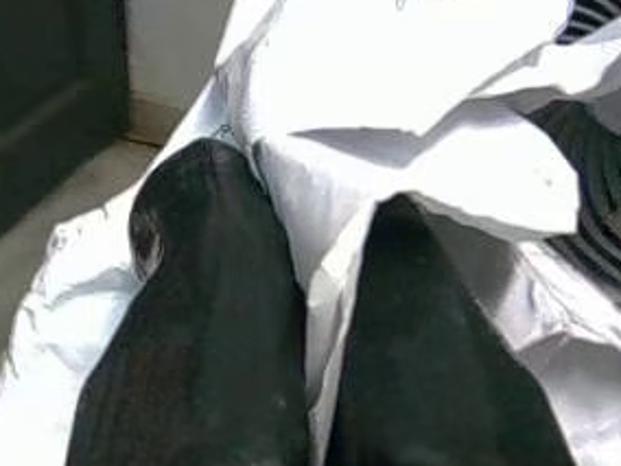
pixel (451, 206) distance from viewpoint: 82 millimeters
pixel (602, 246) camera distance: 479 millimeters
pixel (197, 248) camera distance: 70 millimeters
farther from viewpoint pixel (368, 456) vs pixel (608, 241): pixel (608, 241)
